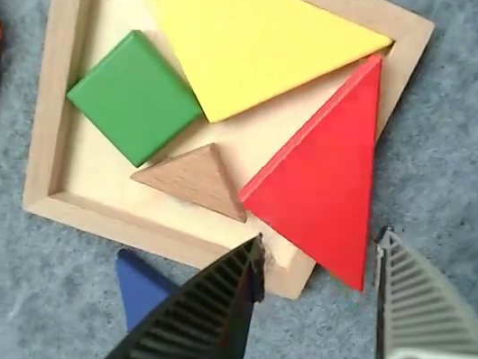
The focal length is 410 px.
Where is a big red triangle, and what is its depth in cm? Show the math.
Pixel: (327, 184)
Edge pixels: (264, 165), (372, 173)
Size in pixels = √((372 - 264)² + (173 - 165)²) = 108 px
Real size ≈ 3.9 cm
Depth = focal length · real size / size in pixels = 410 · 3.9 / 108 = 14.8 cm
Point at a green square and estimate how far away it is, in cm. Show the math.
Pixel: (134, 98)
Edge pixels: (102, 132), (171, 68)
Size in pixels = √((171 - 102)² + (132 - 68)²) = 94 px
Real size ≈ 3.6 cm
Depth = focal length · real size / size in pixels = 410 · 3.6 / 94 = 15.7 cm
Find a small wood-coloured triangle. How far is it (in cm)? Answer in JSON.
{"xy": [197, 179], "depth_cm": 15.8}
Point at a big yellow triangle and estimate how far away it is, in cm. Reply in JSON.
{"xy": [261, 35], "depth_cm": 13.7}
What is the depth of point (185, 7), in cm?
13.4
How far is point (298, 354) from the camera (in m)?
0.20
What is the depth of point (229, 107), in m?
0.15
